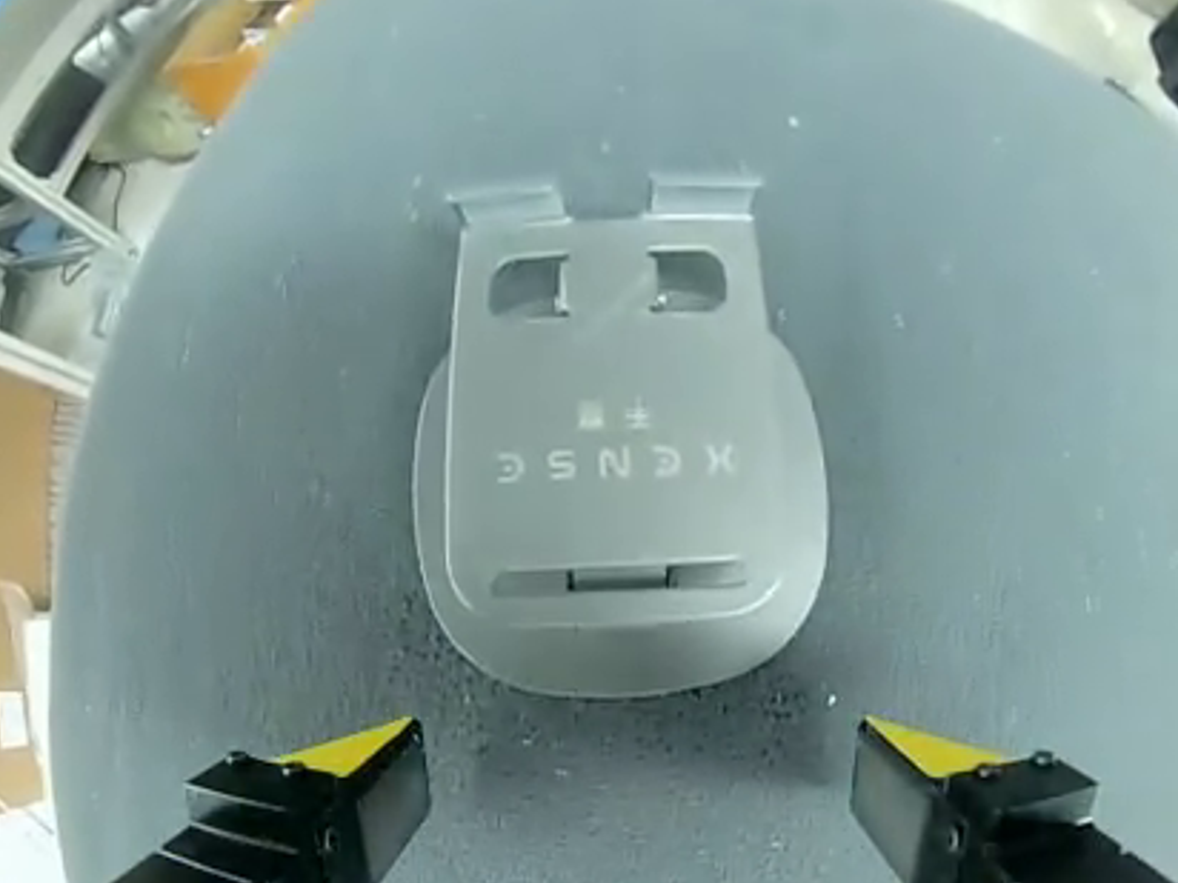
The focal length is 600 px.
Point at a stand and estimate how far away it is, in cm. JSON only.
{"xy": [616, 490], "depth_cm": 10.2}
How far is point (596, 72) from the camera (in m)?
0.14
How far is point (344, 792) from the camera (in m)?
0.07
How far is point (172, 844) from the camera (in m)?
0.05
